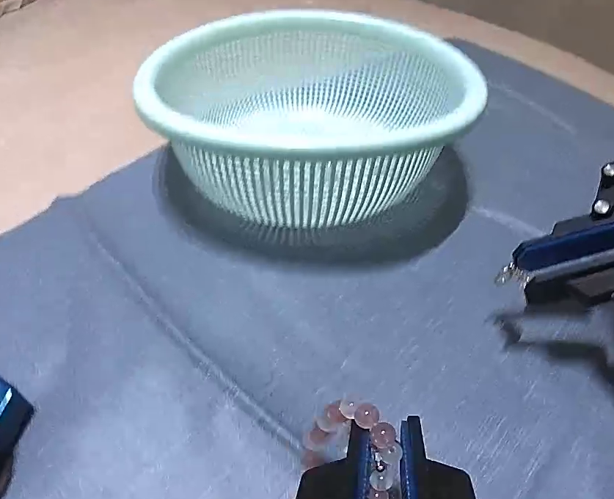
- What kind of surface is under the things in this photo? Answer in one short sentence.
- They are on a creased grey-blue cloth.
- Of the mint green basket at (310, 120) and the blue cloth at (237, 340), which has the smaller depth?
- The blue cloth
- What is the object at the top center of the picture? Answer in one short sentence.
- It is a mint green plastic basket with slotted sides.
- Quick one: depth of the spot at (101, 47)?
- About 49.1cm
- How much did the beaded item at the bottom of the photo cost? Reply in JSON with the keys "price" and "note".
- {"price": null, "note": "The photo can't show what it cost."}
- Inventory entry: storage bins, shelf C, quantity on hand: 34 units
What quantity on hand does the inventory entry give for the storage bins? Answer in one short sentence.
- The entry gives 34 units on hand.
